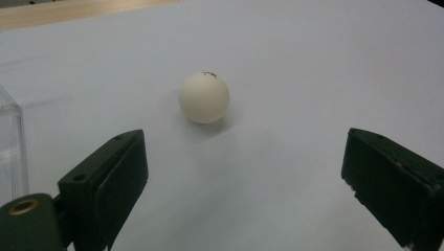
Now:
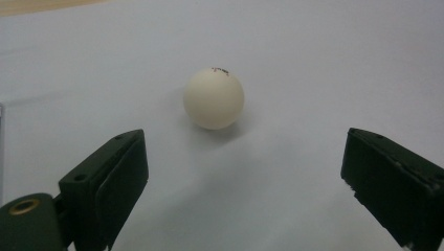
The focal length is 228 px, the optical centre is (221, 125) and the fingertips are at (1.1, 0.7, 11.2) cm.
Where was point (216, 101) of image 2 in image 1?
[206, 101]
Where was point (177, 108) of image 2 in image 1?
[174, 108]
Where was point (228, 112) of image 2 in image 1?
[216, 111]
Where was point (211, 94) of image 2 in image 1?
[202, 95]
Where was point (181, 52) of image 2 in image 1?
[175, 59]
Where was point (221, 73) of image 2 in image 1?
[210, 76]
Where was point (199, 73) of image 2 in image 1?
[191, 76]
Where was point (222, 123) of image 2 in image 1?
[211, 122]
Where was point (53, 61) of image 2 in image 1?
[61, 68]
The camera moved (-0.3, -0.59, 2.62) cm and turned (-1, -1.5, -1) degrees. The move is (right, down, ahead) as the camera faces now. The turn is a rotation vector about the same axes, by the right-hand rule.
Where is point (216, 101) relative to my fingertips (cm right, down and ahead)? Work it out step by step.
In image 1: (206, 101)
Lens distortion: small
With the camera's turn undone = (206, 101) rotated by (1, 1.5, 1) degrees = (212, 97)
Disparity in x = 212 - 216 = -4 px, too small to triangulate
Depth ≈ 13.3 cm
Right of the camera = (x - centre x) × depth / focal length = (216 - 221) × 13.3 / 228 = -0.3 cm
Down from the camera = (y - centre y) × depth / focal length = (101 - 125) × 13.3 / 228 = -1.4 cm
From the fingertips = (right, down, depth) - fingertips = (-0.3, -1.4, 13.3) - (1.1, 0.7, 11.2) = (-1.4, -2.1, 2.1) cm
Would the fingertips close on that exact spot? no
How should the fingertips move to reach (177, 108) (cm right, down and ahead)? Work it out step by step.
In image 1: (174, 108)
Lens distortion: small
With the camera's turn undone = (174, 108) rotated by (1, 1.5, 1) degrees = (180, 103)
Disparity in y = 103 - 108 = -5 px, too small to triangulate
Depth ≈ 16.6 cm
Right of the camera = (x - centre x) × depth / focal length = (177 - 221) × 16.6 / 228 = -3.2 cm
Down from the camera = (y - centre y) × depth / focal length = (108 - 125) × 16.6 / 228 = -1.2 cm
From the fingertips = (right, down, depth) - fingertips = (-3.2, -1.2, 16.6) - (1.1, 0.7, 11.2) = (-4.3, -1.9, 5.4) cm
Would the fingertips close on that exact spot? no
